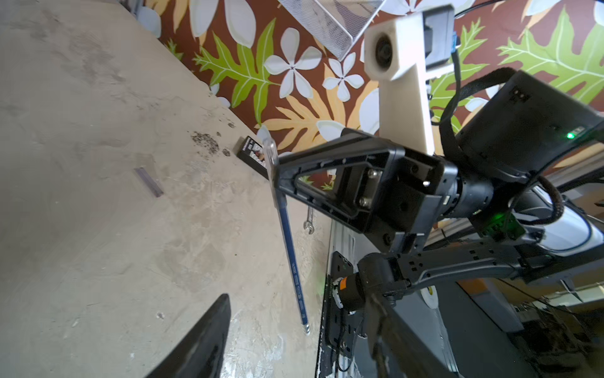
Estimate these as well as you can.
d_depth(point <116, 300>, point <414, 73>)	9.4 centimetres
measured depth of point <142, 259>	26.2 centimetres
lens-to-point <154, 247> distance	27.8 centimetres
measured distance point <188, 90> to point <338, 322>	56.7 centimetres
